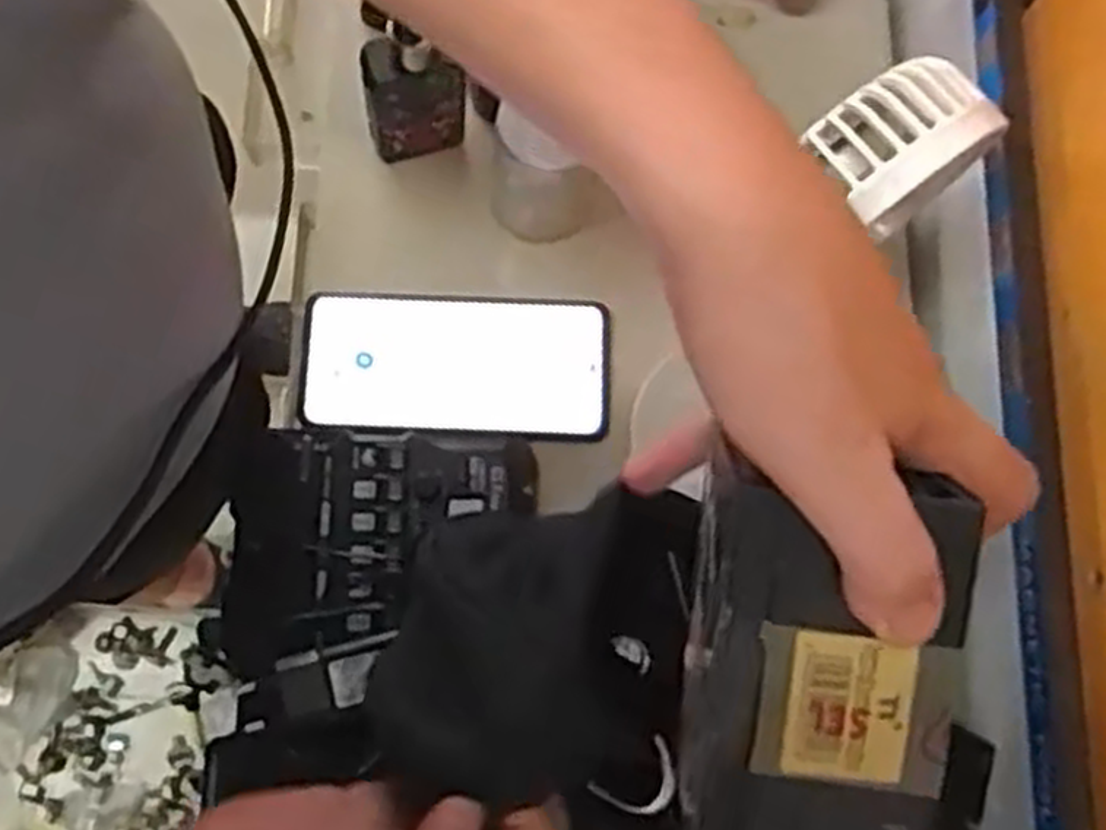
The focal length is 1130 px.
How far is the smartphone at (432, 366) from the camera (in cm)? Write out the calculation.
Opposite edges: (299, 360), (610, 372)
Physical size across the view ≈ 16.6 cm
Size in pixels = √((610 - 299)² + (372 - 360)²) = 311 px
Depth = focal length · physical size / size in pixels = 1130 · 16.6 / 311 = 60.3 cm
